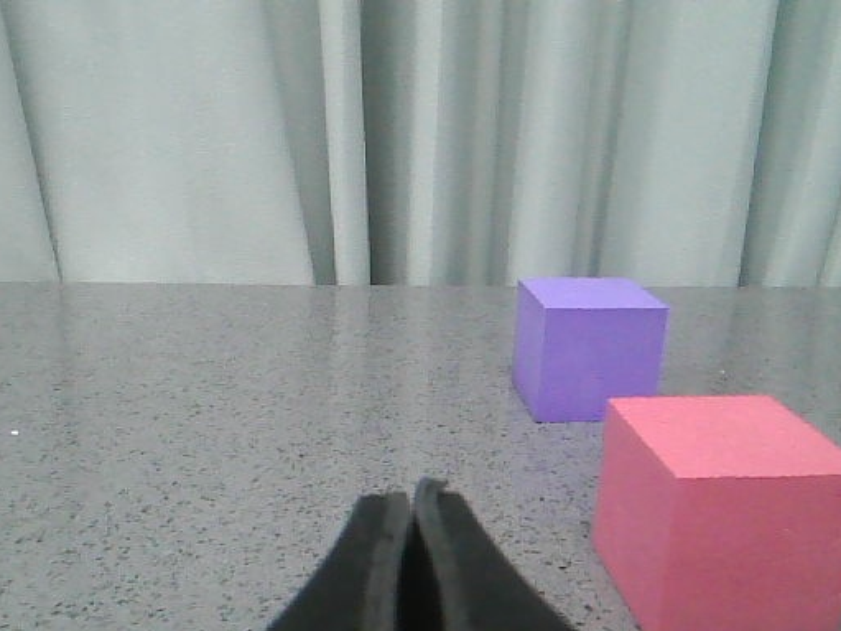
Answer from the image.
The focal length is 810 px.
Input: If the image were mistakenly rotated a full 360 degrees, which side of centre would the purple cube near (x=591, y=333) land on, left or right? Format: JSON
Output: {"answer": "right"}
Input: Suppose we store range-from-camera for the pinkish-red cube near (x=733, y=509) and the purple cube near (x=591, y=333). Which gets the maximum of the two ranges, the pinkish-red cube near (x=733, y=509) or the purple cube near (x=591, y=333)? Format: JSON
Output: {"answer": "the purple cube"}
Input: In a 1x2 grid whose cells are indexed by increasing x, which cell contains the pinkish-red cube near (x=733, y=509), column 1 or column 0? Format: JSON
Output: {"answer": "column 1"}
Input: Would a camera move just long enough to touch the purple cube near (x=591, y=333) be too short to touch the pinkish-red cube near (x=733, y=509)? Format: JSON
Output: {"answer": "no"}
